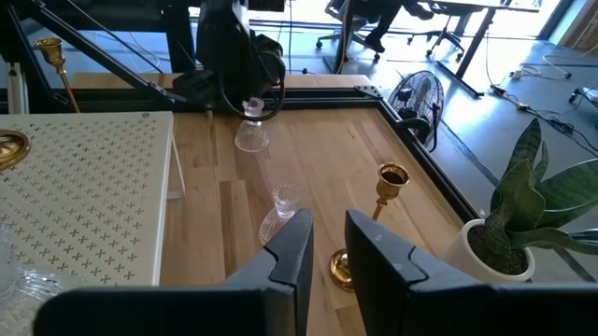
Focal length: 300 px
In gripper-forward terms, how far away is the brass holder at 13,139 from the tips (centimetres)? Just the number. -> 21.1
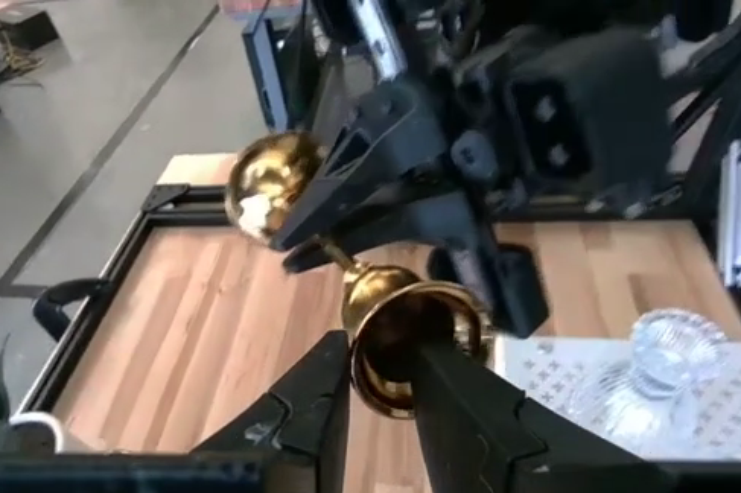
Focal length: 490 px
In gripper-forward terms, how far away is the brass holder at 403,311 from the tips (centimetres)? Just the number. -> 0.7
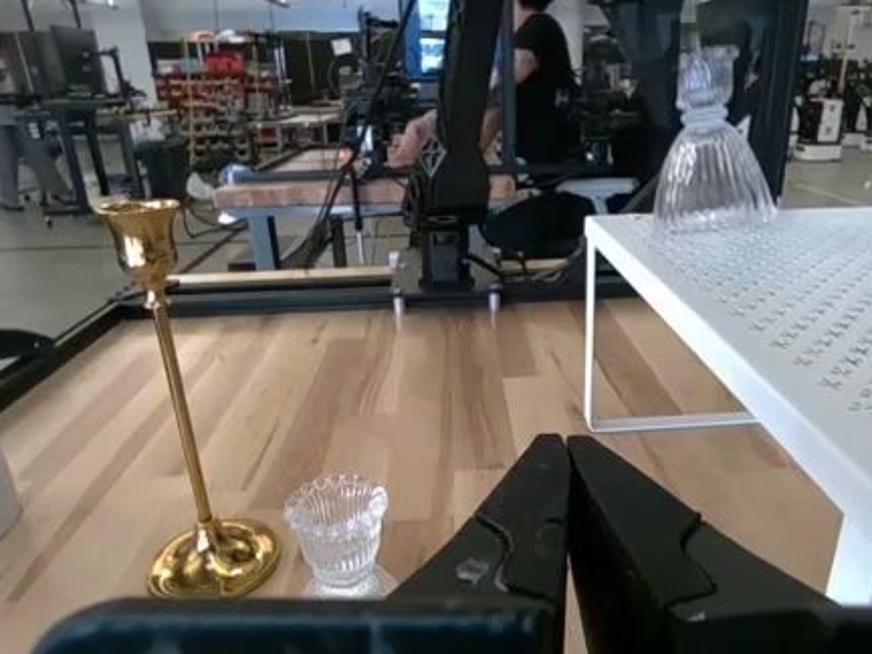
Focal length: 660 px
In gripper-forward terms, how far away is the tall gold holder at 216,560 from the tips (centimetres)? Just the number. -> 18.9
